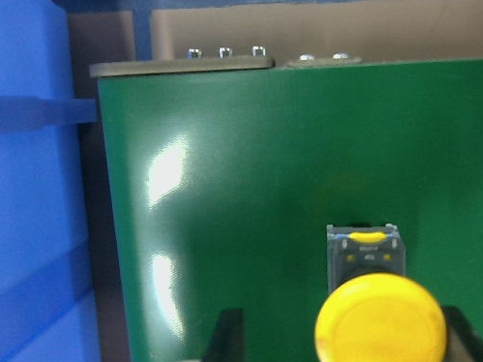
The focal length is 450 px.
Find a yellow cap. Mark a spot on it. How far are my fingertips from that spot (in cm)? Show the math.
Where the fingertips would meet: pixel (337, 329), depth ≈ 16.0 cm
Yellow cap: pixel (380, 326), depth ≈ 13.4 cm
Ahead = object depth - fingertip depth = 13.4 - 16.0 = -2.6 cm
Right of the fingertips ≈ 1.1 cm
Down from the fingertips ≈ -1.0 cm
Total distance = √(ahead² + right² + down²) = √((-2.6)² + 1.1² + (-1.0)²) = 3.0 cm
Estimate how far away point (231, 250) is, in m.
0.202
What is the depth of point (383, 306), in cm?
13.4
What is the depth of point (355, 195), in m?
0.198
